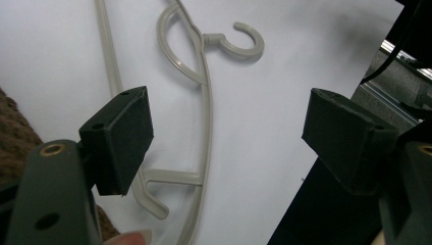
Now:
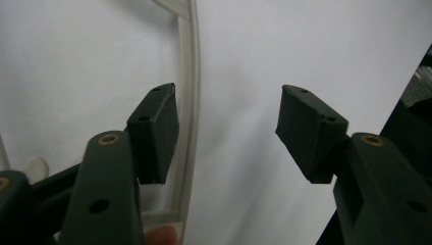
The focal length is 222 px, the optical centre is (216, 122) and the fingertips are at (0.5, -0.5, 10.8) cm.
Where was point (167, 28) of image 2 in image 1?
[195, 91]
